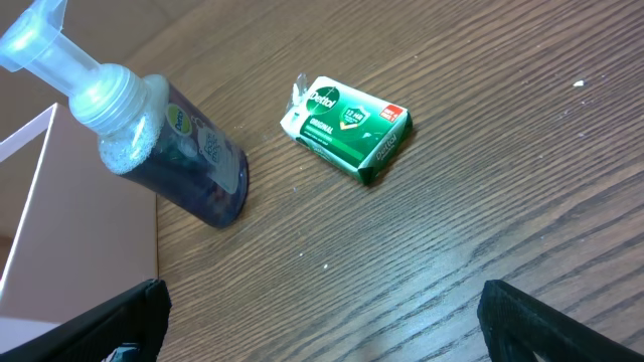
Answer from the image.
**Question:** Measuring the gap starting at the gripper and ending at the bottle at (166,150), which direction would the ruler point, from the camera's view, left or right?
**Answer:** Left

**Question:** Wiping the photo from its left edge toward its right edge, which gets reached sooner, the bottle at (166,150) or the green soap pack?
**Answer:** The bottle

